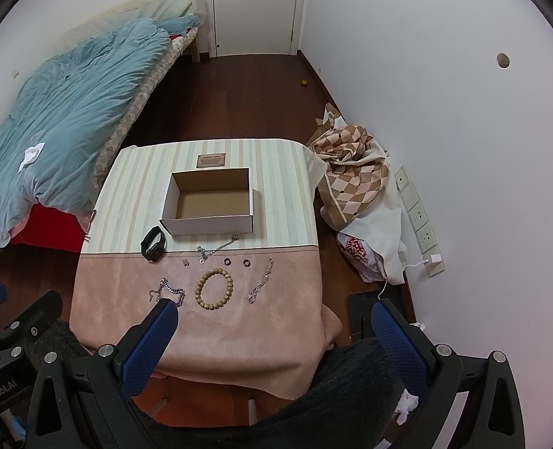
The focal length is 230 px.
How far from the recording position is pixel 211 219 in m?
0.42

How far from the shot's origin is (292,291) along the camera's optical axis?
43.2cm

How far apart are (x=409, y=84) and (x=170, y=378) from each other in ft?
4.74

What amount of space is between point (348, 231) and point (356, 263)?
0.418 ft

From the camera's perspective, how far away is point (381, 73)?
830mm

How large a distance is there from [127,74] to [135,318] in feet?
3.12

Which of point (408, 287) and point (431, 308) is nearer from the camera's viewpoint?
point (431, 308)

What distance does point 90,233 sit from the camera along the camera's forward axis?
17.74 inches

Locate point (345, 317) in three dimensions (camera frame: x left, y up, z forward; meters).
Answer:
(-0.276, -0.364, 0.832)

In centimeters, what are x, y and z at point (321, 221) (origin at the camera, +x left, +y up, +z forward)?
(-20.5, 1.4, 104.7)

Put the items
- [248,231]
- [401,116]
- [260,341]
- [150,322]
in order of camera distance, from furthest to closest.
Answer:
1. [401,116]
2. [248,231]
3. [260,341]
4. [150,322]

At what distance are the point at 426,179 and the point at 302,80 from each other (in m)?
1.49

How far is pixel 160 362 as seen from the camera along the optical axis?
34.1 centimetres

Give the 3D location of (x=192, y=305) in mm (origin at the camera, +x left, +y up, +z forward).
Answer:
(161, -154, 402)

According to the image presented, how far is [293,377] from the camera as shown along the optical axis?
36.1 cm

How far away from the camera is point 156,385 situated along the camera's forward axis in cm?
62.6

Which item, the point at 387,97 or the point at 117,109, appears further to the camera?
the point at 387,97

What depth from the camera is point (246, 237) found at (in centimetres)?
48.1

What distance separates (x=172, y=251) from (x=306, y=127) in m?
1.23

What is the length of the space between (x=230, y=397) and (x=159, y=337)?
31.76 inches

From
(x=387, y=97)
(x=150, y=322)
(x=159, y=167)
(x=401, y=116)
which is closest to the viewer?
(x=150, y=322)

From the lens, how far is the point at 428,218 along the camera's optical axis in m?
0.70

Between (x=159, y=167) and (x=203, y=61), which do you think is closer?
(x=159, y=167)
